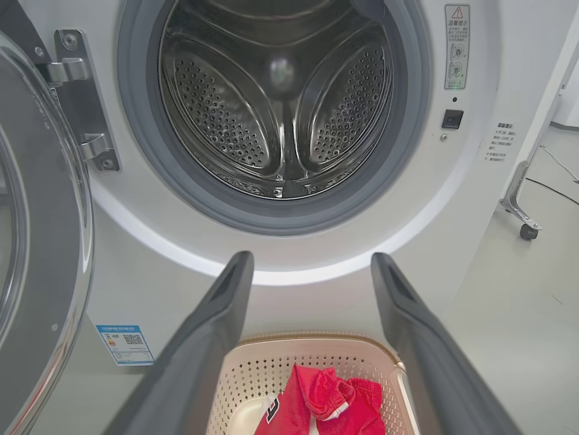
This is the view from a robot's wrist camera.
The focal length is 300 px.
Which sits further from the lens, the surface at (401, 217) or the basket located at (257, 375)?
the basket located at (257, 375)
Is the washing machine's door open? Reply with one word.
Yes
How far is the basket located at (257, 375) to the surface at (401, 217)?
33.3 centimetres
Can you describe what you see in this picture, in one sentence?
I see the front of a white washing machine with its round door open and a metal drum inside, and my two gripper fingers reaching over a beige basket that holds red fabric.
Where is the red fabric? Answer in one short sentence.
The red fabric is in the beige basket.
